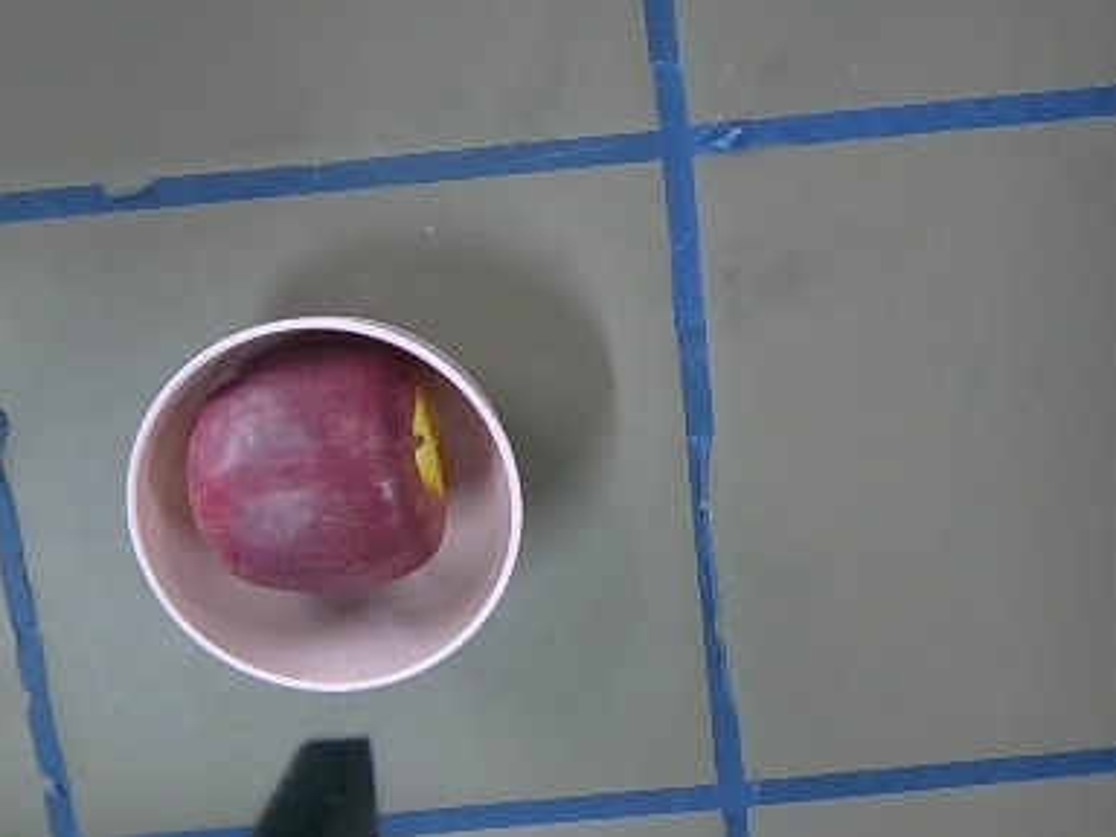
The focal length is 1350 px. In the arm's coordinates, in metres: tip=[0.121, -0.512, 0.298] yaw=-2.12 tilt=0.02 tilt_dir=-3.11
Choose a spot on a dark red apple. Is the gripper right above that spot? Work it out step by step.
Dark red apple: pixel (312, 449)
Spot straight below the gripper: (709, 340)
Offset right in the picture ≈ -0.117 m
Offset up in the picture ≈ -0.018 m
Picture right, in the arm's axes = (cos(yaw), sin(yaw)) = (cos(-2.12), sin(-2.12)) = (-0.522, -0.853)
Picture up, in the arm's axes = (-sin(yaw), cos(yaw)) = (0.853, -0.522)
Move = offset right × picture right + offset up × picture up = -0.117 × (-0.522, -0.853) + (-0.018) × (0.853, -0.522) = (0.046, 0.109) m
Target = tip + move = (0.121, -0.512) + (0.046, 0.109) = (0.167, -0.403) m
Distance to move = √(0.046² + 0.109²) = 0.118 m
Lined up (within 0.02 m)? 0.118 ≥ 0.02, so no
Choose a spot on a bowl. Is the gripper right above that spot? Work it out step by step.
Bowl: pixel (370, 637)
Spot straight below the gripper: (709, 340)
Offset right in the picture ≈ -0.113 m
Offset up in the picture ≈ -0.091 m
Picture right, in the arm's axes = (cos(yaw), sin(yaw)) = (cos(-2.12), sin(-2.12)) = (-0.522, -0.853)
Picture up, in the arm's axes = (-sin(yaw), cos(yaw)) = (0.853, -0.522)
Move = offset right × picture right + offset up × picture up = -0.113 × (-0.522, -0.853) + (-0.091) × (0.853, -0.522) = (-0.019, 0.144) m
Target = tip + move = (0.121, -0.512) + (-0.019, 0.144) = (0.102, -0.368) m
Distance to move = √((-0.019)² + 0.144²) = 0.145 m
Lined up (within 0.02 m)? 0.145 ≥ 0.02, so no
